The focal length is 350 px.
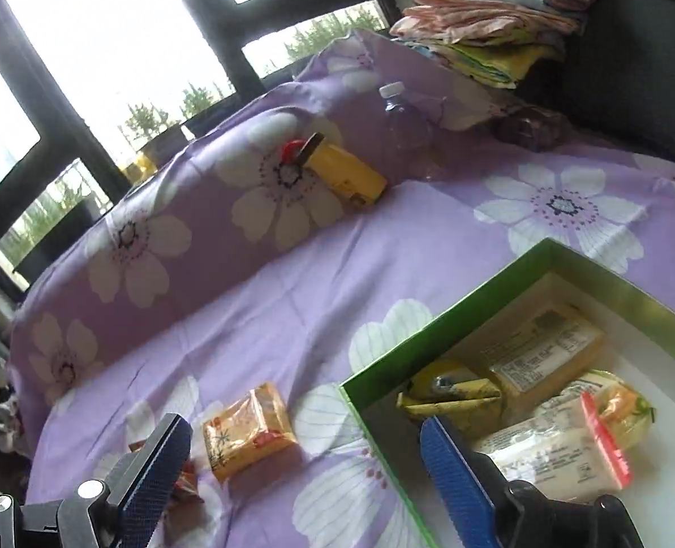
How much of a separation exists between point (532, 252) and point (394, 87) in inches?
14.71

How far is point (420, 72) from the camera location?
0.507 m

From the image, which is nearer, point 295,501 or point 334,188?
point 295,501

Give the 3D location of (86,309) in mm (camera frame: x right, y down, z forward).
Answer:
(-470, 50, 531)

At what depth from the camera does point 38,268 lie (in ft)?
3.450

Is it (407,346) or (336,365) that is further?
(336,365)

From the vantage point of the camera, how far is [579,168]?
1.376ft

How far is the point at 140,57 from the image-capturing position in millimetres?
926

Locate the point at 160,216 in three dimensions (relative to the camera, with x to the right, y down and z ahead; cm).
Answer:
(-29.6, -10.6, 53.5)

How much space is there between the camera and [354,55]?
1.836 ft

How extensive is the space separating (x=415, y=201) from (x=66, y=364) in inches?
28.42

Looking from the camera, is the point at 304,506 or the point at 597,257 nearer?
the point at 304,506

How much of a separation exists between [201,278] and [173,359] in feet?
0.522

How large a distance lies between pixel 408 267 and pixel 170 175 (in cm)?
45.3

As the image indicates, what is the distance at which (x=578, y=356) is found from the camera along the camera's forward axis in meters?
0.205

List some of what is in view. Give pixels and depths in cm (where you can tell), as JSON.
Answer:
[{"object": "clear water bottle", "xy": [402, 121]}, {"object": "green box", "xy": [385, 358], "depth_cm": 22.1}]

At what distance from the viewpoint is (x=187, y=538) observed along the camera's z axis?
0.226 m

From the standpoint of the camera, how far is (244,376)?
365mm
